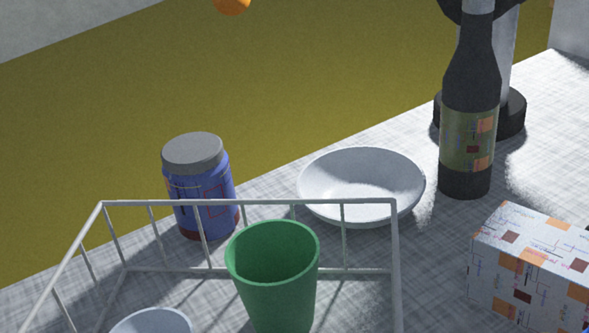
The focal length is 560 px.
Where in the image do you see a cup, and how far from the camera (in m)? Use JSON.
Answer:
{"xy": [272, 263], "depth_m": 0.533}

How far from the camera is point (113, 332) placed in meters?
0.517

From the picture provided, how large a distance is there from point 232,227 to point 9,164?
2.102 meters

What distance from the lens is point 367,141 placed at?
76.8cm

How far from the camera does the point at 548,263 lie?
1.479 feet

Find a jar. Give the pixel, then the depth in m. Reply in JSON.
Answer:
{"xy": [200, 178], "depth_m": 0.579}

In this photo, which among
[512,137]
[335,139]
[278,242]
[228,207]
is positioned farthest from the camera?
[335,139]

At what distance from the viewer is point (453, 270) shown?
21.96 inches

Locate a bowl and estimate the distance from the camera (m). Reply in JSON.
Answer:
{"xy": [362, 181], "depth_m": 0.687}

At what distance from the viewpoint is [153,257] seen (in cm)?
62.0

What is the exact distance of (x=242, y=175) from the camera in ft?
7.052

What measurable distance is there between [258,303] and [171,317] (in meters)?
0.110

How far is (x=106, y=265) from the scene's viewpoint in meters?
0.617

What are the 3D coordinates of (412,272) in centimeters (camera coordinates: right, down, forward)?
(11.8, 10.6, 56.1)

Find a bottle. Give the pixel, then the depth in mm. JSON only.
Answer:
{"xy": [469, 107], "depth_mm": 576}

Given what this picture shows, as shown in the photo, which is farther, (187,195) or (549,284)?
(187,195)

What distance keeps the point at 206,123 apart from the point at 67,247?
0.847 m

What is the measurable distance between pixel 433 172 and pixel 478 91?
154 mm

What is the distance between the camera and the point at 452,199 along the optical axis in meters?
0.648

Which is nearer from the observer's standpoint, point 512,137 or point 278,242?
point 278,242

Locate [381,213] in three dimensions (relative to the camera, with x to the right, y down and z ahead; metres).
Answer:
(0.098, 0.053, 0.635)
